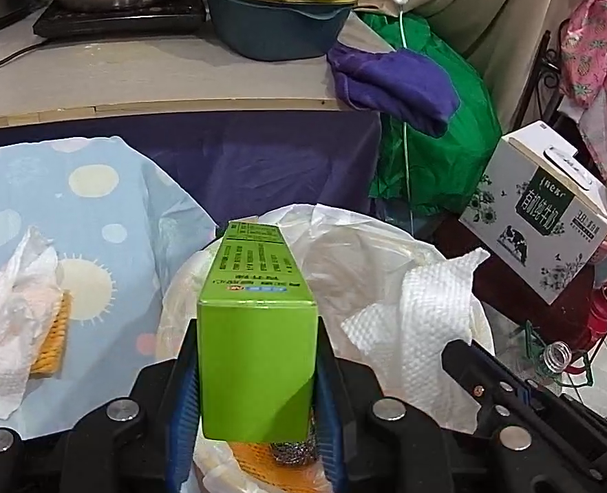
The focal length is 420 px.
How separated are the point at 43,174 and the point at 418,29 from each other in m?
0.832

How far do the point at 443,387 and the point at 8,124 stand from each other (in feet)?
1.678

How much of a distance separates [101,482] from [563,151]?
87.8 cm

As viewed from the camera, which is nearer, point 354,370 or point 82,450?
point 82,450

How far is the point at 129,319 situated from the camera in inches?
11.95

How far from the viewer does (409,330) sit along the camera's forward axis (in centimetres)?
22.5

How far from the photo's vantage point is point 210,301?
3.76 inches

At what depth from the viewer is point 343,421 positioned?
79 mm

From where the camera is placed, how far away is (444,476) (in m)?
0.061

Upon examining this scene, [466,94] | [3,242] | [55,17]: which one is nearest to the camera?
[3,242]

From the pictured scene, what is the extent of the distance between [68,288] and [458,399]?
29.1 centimetres

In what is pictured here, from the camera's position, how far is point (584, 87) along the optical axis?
0.795 meters

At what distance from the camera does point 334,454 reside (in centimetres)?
7.5

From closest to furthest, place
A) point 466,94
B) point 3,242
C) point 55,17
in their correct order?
point 3,242 < point 55,17 < point 466,94

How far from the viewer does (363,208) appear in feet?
2.737

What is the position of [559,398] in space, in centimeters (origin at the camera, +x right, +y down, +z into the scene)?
(13.0, 7.7, 17.5)

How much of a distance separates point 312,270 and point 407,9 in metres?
0.741

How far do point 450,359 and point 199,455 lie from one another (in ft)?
0.496

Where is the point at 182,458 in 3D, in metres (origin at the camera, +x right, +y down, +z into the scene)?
(-0.023, 0.042, 0.074)

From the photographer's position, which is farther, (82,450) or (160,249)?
(160,249)

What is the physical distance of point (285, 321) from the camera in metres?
0.097

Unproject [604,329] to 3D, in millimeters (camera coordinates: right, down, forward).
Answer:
(856, 245, 958)

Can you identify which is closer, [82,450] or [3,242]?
[82,450]
